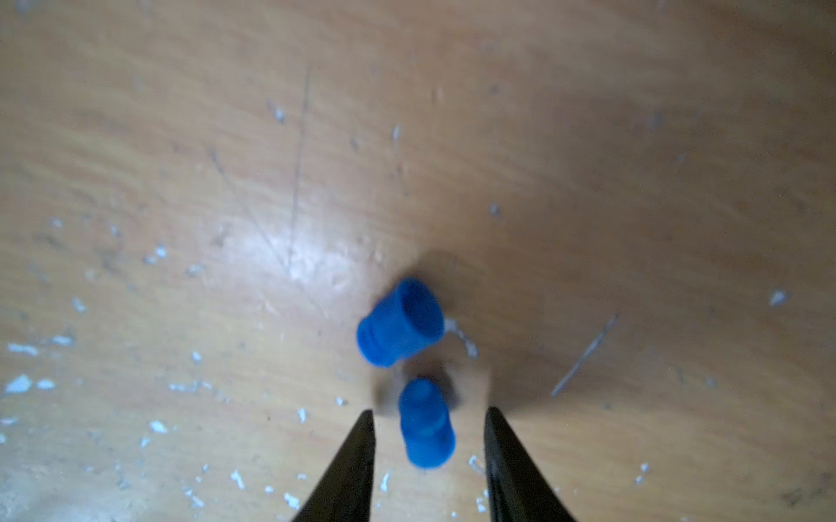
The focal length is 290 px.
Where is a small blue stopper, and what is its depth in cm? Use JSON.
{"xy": [427, 429], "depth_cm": 8.0}
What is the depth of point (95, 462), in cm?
12.0
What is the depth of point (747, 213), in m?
0.065
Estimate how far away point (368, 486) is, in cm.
8.4
